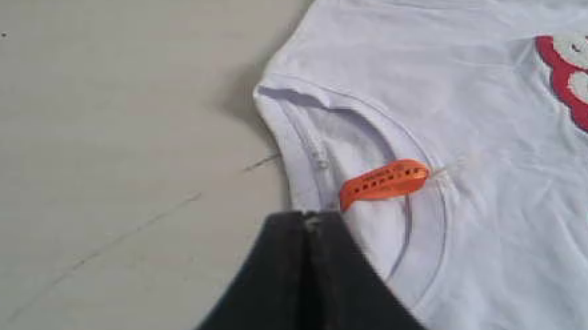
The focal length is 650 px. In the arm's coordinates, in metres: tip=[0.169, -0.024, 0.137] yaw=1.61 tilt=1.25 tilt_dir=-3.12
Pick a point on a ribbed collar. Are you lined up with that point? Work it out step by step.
Ribbed collar: pixel (431, 242)
Going straight down, the gripper lands: below the image
Error right in the image ≈ 0.077 m
Error up in the image ≈ 0.138 m
Image right, in the arm's axes = (cos(yaw), sin(yaw)) = (cos(1.61), sin(1.61)) = (-0.039, 0.999)
Image up, in the arm's axes = (-sin(yaw), cos(yaw)) = (-0.999, -0.039)
Move = error right * image right + error up * image up = 0.077 * (-0.039, 0.999) + 0.138 * (-0.999, -0.039) = (-0.141, 0.072) m
New position = tip + move = (0.169, -0.024) + (-0.141, 0.072) = (0.028, 0.048) m
Length of the move = sqrt((-0.141)^2 + 0.072^2) = 0.158 m
Lined up (within 0.02 m)? 0.158 >= 0.02, so no
